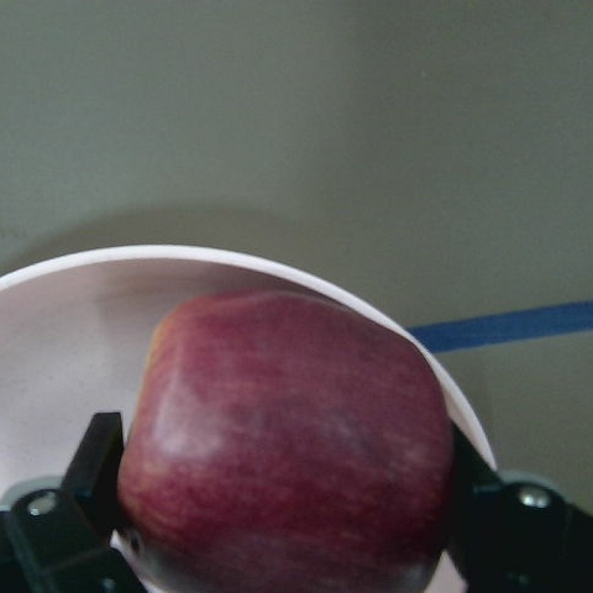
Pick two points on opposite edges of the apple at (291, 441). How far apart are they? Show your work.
Physical size ≈ 6.7 cm
Opposite edges: (127, 441), (451, 441)
Size in pixels = 451 − 127 = 324 px
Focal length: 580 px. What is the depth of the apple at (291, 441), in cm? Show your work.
Distance = focal length × physical size ÷ size in pixels = 580 × 6.7 ÷ 324 = 12.0 cm
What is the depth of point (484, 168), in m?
0.164
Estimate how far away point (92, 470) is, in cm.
11.8
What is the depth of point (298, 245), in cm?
16.9
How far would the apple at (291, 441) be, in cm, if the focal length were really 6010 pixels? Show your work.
Distance = focal length × physical size ÷ size in pixels = 6010 × 6.7 ÷ 324 = 124.3 cm
